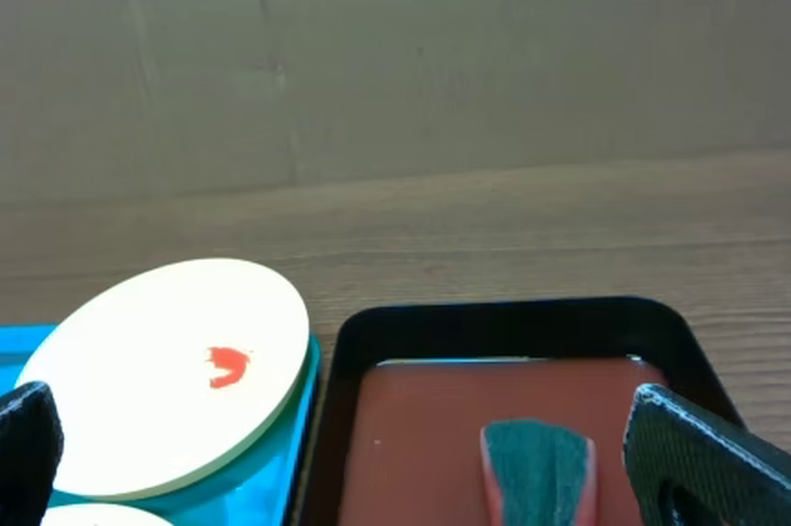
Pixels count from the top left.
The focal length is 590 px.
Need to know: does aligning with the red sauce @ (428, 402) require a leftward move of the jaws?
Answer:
No.
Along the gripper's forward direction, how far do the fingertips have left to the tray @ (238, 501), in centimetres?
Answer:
13.5 cm.
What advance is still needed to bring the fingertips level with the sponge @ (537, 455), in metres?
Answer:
0.121 m.
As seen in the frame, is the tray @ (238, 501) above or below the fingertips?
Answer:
Below.
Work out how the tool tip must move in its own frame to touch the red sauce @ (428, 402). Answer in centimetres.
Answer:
Right: 4.8 cm, down: 17.2 cm and forward: 18.4 cm.
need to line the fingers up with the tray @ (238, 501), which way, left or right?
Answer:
Left.
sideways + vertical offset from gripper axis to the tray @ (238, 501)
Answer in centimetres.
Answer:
Left: 5.2 cm and down: 19.1 cm.
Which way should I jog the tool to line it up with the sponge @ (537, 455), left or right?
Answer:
Right.
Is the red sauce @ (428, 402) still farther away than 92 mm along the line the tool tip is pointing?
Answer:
Yes.
